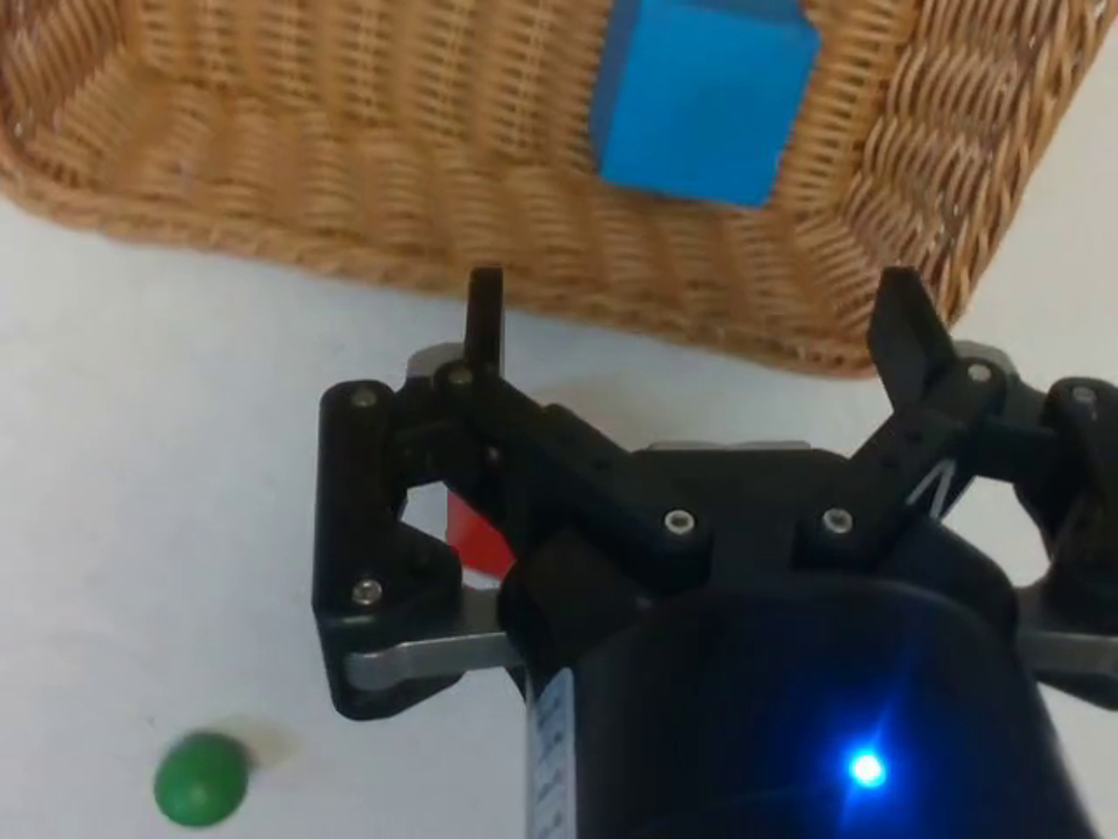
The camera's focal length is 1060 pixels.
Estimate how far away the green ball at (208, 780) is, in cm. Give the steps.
True span ~ 4.2 cm
Edge pixels: (157, 774), (247, 786)
Span in the image = sqrt((247 - 157)**2 + (786 - 774)**2) = 91 px
Depth = focal length * true span / span in the image = 1060 * 4.2 / 91 = 48.9 cm
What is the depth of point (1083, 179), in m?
0.38
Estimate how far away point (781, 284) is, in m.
0.35
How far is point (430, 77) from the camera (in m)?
0.33
